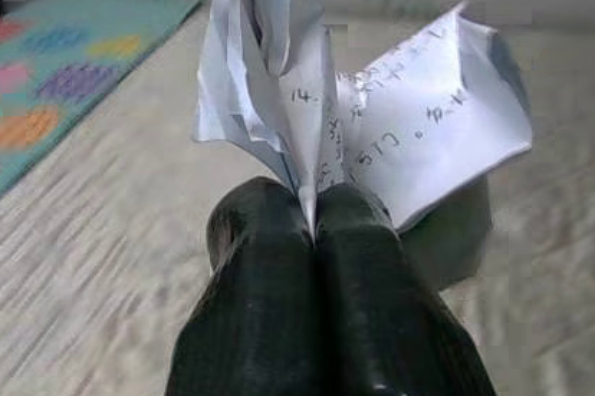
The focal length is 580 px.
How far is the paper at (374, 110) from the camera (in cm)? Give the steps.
Actual size ≈ 6.3 cm
Opposite edges: (210, 19), (485, 172)
Size in pixels = √((485 - 210)² + (172 - 19)²) = 315 px
Depth = focal length × actual size / size in pixels = 580 × 6.3 / 315 = 11.6 cm
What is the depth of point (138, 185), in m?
0.796
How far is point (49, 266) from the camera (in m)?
0.673
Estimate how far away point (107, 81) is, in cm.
106.0
